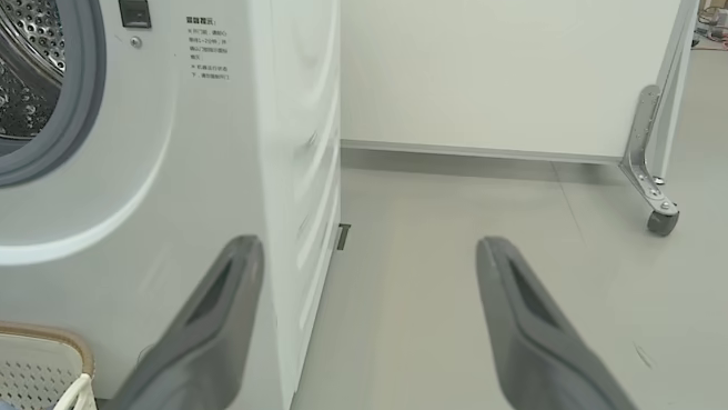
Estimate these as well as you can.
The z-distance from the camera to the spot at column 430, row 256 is 91.6 cm.
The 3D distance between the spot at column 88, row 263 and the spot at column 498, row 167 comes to 89.8 cm.
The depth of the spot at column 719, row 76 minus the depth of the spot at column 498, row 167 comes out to 64.4 cm.
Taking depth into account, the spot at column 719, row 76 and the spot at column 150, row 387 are 219.4 cm apart.
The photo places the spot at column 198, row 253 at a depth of 47.9 cm.
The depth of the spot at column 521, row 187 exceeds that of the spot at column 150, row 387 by 106.3 cm.
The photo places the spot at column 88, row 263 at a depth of 49.5 cm.
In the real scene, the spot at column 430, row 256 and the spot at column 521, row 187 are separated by 32.6 cm, point to point.
